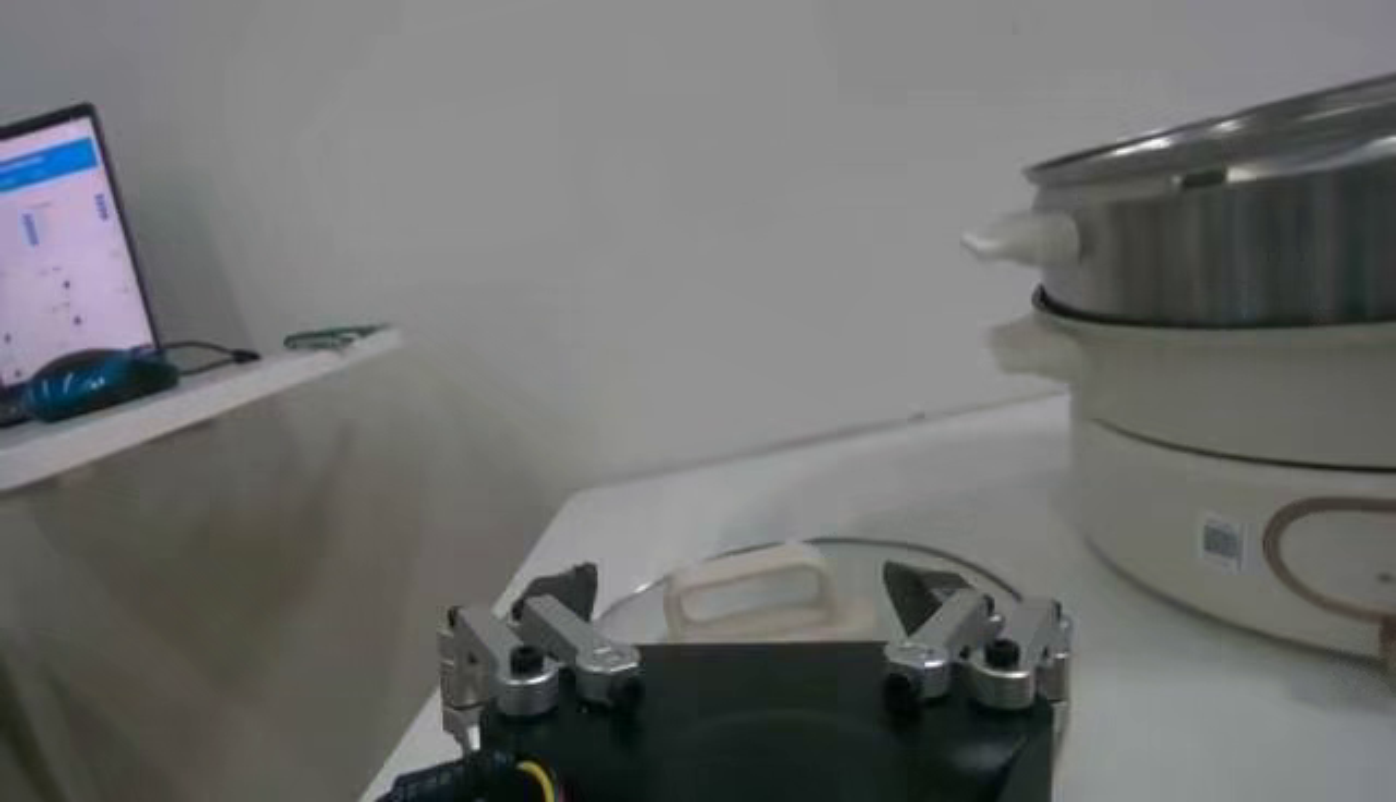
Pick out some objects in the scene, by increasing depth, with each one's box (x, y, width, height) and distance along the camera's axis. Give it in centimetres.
stainless steel steamer pot: [964, 74, 432, 253], 25.5 cm
white electric cooker: [964, 76, 432, 600], 28.1 cm
blue computer mouse: [24, 347, 155, 76], 44.7 cm
laptop: [0, 105, 157, 287], 66.2 cm

